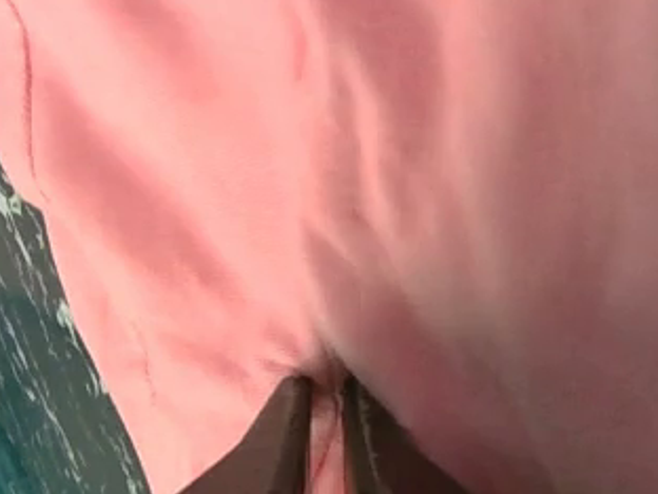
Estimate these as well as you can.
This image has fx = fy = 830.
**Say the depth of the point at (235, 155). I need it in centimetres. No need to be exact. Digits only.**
13

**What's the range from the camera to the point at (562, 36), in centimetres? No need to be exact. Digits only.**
8

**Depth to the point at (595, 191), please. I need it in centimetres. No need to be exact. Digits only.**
8

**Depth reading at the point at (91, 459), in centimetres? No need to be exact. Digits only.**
38

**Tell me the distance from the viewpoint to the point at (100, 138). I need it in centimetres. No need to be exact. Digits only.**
17

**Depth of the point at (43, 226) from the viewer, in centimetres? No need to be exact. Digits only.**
29

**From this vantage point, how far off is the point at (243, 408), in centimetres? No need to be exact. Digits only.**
16

